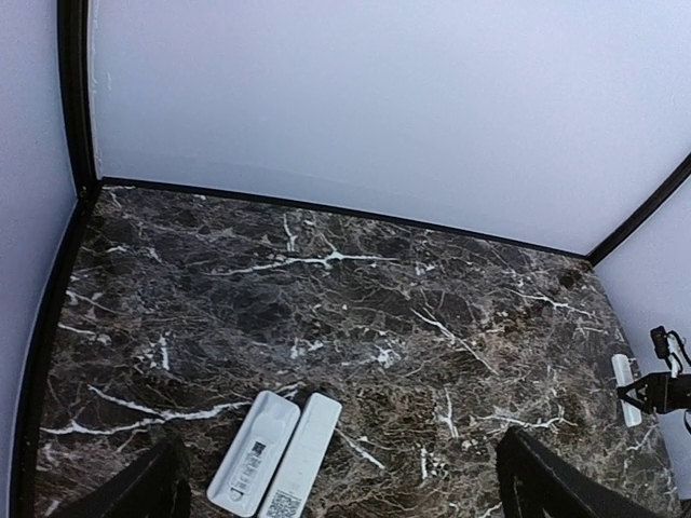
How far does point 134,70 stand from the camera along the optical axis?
1.218 feet

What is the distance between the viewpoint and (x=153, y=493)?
0.230 feet

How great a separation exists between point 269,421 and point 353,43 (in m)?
0.434

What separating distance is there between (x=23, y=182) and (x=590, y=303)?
3.402 ft

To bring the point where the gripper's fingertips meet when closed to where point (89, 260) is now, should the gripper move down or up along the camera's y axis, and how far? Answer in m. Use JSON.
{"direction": "up", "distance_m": 0.054}

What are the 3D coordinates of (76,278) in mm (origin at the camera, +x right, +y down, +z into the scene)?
(-311, 22, 368)

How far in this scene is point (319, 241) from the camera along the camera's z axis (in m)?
0.541

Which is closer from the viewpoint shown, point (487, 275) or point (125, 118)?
point (125, 118)

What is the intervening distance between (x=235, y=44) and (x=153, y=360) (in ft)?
1.214

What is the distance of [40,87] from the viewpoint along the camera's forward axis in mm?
282

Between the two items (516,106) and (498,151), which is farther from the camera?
(498,151)

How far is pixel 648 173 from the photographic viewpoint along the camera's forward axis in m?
0.641

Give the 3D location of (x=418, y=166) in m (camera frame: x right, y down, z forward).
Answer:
(0.131, -0.149, 0.570)

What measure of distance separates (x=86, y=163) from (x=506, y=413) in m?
0.702

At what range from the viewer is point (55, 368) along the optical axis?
11.87 inches

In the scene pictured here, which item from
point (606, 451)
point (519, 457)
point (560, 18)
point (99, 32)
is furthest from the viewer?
point (606, 451)

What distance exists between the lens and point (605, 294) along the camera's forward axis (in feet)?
2.547

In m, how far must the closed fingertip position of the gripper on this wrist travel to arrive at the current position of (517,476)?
0.048

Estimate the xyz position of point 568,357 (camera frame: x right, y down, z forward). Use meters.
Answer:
(0.432, 0.181, 0.581)

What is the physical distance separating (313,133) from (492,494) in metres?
0.543

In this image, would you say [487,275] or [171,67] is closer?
[171,67]

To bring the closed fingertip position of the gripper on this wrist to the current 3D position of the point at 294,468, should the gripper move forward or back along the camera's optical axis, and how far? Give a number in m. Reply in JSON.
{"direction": "forward", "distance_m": 0.226}

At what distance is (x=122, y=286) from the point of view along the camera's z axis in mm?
389

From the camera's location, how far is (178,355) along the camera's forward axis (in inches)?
14.50

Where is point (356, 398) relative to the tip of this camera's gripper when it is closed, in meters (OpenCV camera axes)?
(0.021, 0.107, 0.318)

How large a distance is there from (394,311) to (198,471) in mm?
327

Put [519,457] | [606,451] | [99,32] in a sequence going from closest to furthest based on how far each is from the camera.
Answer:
1. [519,457]
2. [99,32]
3. [606,451]
